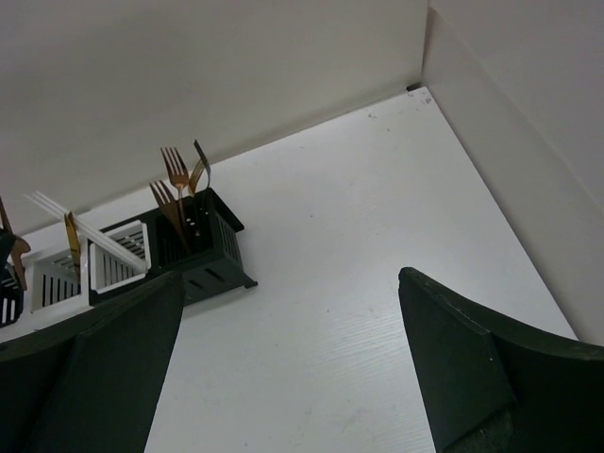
1. Say whether the arm needs to shift left or right to align with the slim copper utensil at (70, 224).
left
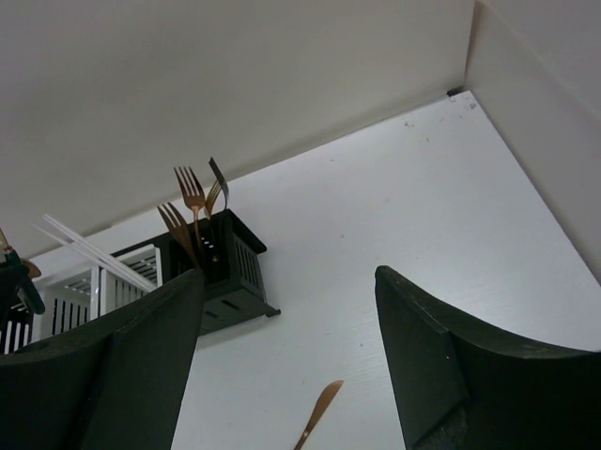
2. Say whether the arm needs to shift left or right to align with the slim copper utensil at (332, 388).
right
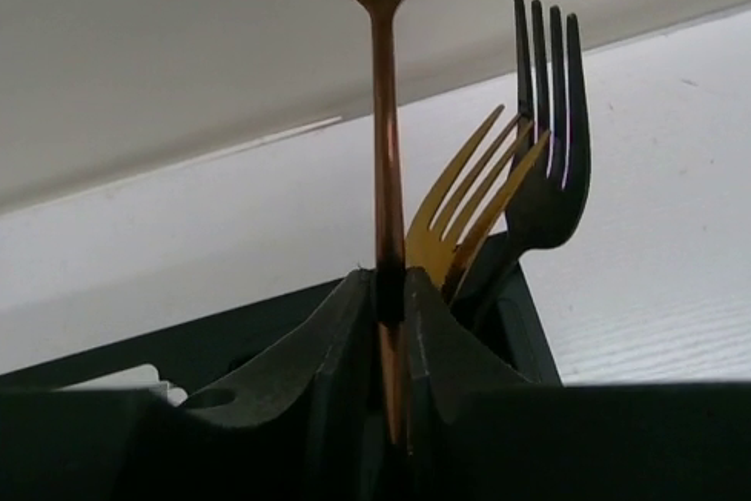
3. Say whether the arm needs to shift left or right to align with the gold fork at (440, 248).
right
